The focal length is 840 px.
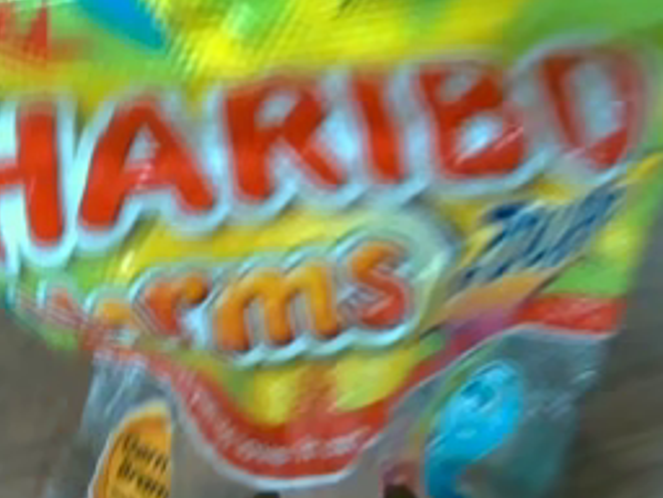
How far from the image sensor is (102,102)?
0.142m

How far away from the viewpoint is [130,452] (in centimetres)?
15.8

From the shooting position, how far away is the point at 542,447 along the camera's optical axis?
18.6 cm

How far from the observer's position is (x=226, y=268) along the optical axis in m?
0.151

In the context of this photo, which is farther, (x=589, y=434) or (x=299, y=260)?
(x=589, y=434)

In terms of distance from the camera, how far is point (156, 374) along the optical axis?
155 mm

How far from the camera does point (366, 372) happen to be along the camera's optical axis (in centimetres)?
16.2

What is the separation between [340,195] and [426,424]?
0.171 ft

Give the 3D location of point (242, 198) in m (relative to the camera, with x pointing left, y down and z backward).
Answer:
(0.016, -0.009, -0.148)

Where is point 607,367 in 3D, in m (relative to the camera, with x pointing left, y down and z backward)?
(-0.062, 0.026, -0.189)

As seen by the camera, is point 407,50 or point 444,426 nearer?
point 407,50

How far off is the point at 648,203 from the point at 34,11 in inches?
5.07

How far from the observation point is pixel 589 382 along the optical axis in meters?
0.188

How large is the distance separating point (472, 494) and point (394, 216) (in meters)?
0.067

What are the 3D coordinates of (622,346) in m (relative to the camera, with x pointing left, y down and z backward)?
(-0.066, 0.022, -0.189)

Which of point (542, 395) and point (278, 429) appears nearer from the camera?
point (278, 429)

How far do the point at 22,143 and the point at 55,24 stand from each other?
0.81 inches

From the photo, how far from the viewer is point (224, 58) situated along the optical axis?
5.73 inches

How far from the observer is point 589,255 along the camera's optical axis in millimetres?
177

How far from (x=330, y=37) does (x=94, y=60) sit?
0.134ft

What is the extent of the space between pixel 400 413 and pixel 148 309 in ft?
0.176
